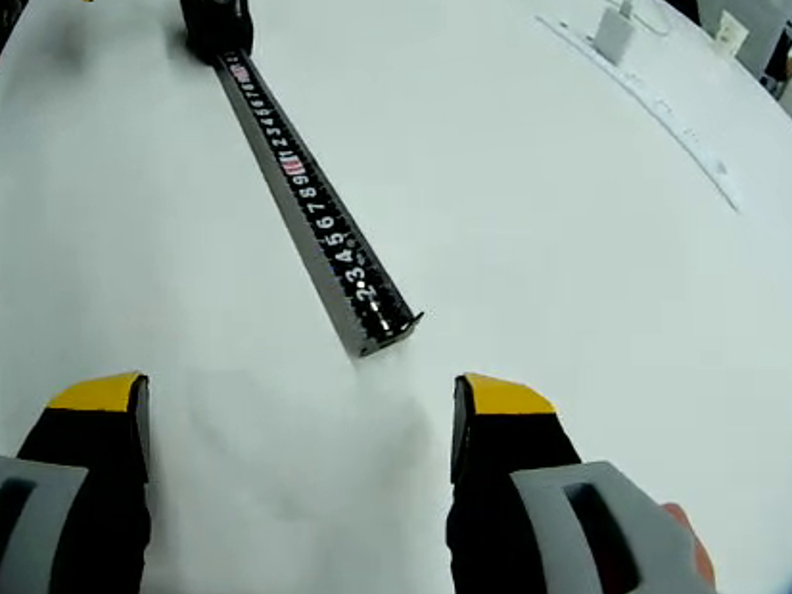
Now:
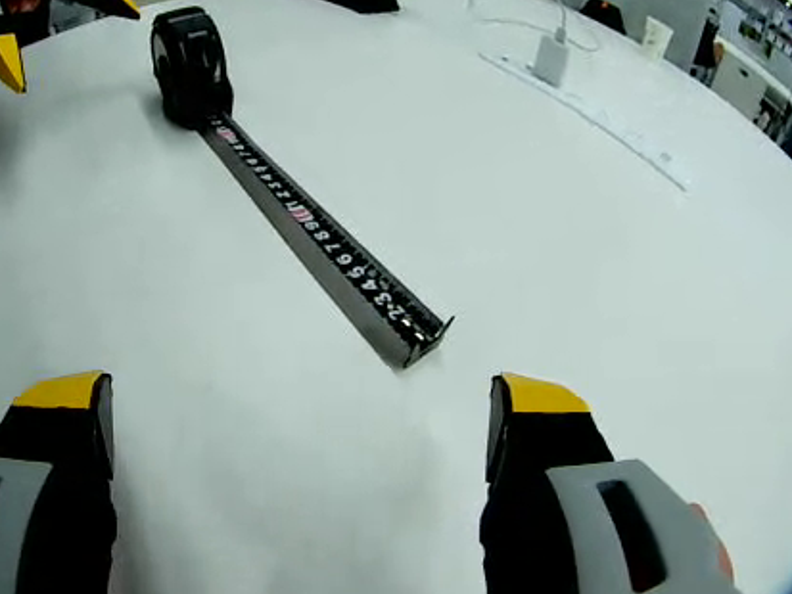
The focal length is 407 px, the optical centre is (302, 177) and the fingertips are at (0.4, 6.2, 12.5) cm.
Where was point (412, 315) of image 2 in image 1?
[383, 300]
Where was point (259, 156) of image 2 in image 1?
[267, 98]
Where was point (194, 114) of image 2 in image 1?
[211, 49]
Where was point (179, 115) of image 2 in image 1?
[199, 49]
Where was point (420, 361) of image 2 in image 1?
[383, 351]
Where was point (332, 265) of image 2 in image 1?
[309, 228]
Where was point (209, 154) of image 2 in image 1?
[220, 92]
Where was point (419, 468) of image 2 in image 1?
[379, 462]
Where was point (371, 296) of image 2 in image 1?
[342, 269]
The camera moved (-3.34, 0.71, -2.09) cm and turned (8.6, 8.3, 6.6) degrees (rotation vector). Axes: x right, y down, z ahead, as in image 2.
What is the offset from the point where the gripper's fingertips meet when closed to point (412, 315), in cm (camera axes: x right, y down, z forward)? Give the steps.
Match in image 1: (383, 300)
Lens distortion: small
Corrected for the turn = (383, 300) rotated by (-8.6, -8.3, -6.6) degrees = (343, 360)
Parallax in x = 343 - 412 = -69 px
Pixels from centre = 343 - 302 = 41 px
Depth = (focal length * move right - pixels from centre * move ahead) / parallax = (407 * (-3.34) - 41 * (-2.09)) / (-69) = (-1359.38 - (-85.69)) / (-69) = -1273.69 / (-69) = 18.5 cm
Right of the camera: about 5.4 cm
Down from the camera: about 6.7 cm
From the fingertips = (right, down, depth) - fingertips = (5.4, 6.7, 18.5) - (0.4, 6.2, 12.5) = (5.0, 0.5, 6.0) cm
Would the fingertips close on that exact spot? no
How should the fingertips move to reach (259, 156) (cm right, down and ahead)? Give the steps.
Match in image 1: (267, 98)
Lens distortion: small
Corrected for the turn = (267, 98) rotated by (-8.6, -8.3, -6.6) degrees = (202, 167)
Parallax in x = 202 - 259 = -57 px
Pixels from centre = 202 - 302 = -100 px
Depth = (focal length * move right - pixels from centre * move ahead) / parallax = (407 * (-3.34) - (-100) * (-2.09)) / (-57) = (-1359.38 - 209) / (-57) = -1568.38 / (-57) = 27.5 cm
Right of the camera = (x - centre x) * depth / focal length = (259 - 302) * 27.5 / 407 = -2.9 cm
Down from the camera = (y - centre y) * depth / focal length = (156 - 177) * 27.5 / 407 = -1.4 cm
From the fingertips = (right, down, depth) - fingertips = (-2.9, -1.4, 27.5) - (0.4, 6.2, 12.5) = (-3.3, -7.6, 15.0) cm
Would the fingertips close on that exact spot? no
